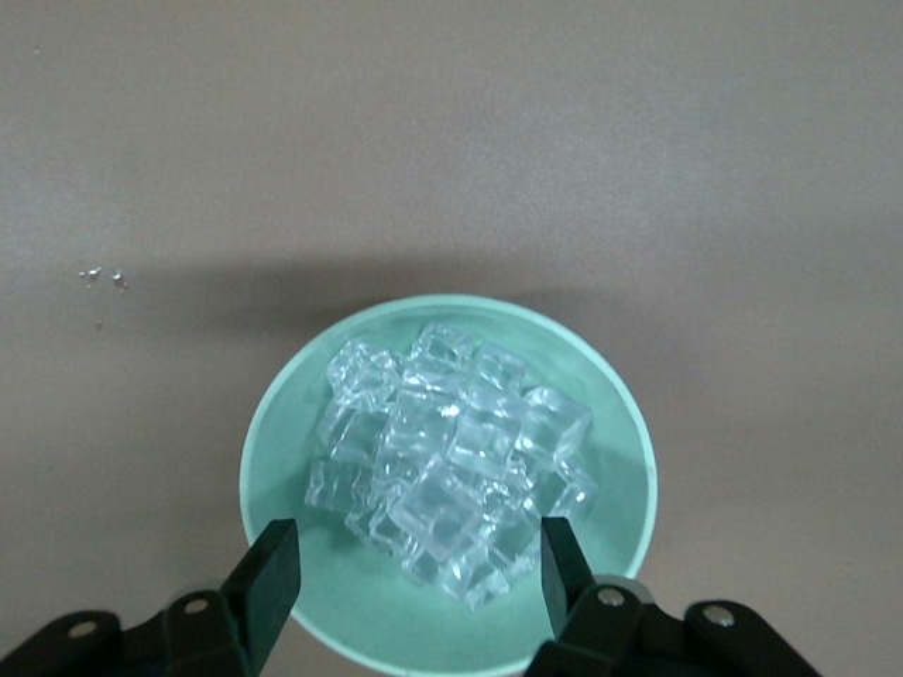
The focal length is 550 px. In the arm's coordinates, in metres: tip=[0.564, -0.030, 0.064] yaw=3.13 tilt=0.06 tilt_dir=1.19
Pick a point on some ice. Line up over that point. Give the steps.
Ice: at (453, 450)
Going straight down, the gripper lands at: (427, 479)
Gap right in the picture ≈ 0.010 m
Gap up in the picture ≈ 0.011 m
Picture right, in the arm's axes = (cos(yaw), sin(yaw)) = (cos(3.13), sin(3.13)) = (-1.000, 0.012)
Picture up, in the arm's axes = (-sin(yaw), cos(yaw)) = (-0.012, -1.000)
Move = gap right × picture right + gap up × picture up = 0.010 × (-1.000, 0.012) + 0.011 × (-0.012, -1.000) = (-0.010, -0.011) m
Target = tip + move = (0.564, -0.030) + (-0.010, -0.011) = (0.554, -0.041) m
Distance to move = √((-0.010)² + (-0.011)²) = 0.015 m
Lined up before the move (within 0.02 m)? 0.015 < 0.02, so yes
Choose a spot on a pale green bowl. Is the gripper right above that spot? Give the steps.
Pale green bowl: at (282, 422)
Going straight down, the gripper lands at: (427, 479)
Gap right in the picture ≈ -0.047 m
Gap up in the picture ≈ 0.028 m
Picture right, in the arm's axes = (cos(yaw), sin(yaw)) = (cos(3.13), sin(3.13)) = (-1.000, 0.012)
Picture up, in the arm's axes = (-sin(yaw), cos(yaw)) = (-0.012, -1.000)
Move = gap right × picture right + gap up × picture up = -0.047 × (-1.000, 0.012) + 0.028 × (-0.012, -1.000) = (0.047, -0.029) m
Target = tip + move = (0.564, -0.030) + (0.047, -0.029) = (0.611, -0.059) m
Distance to move = √(0.047² + (-0.029)²) = 0.055 m
Lined up (within 0.02 m)? 0.055 ≥ 0.02, so no
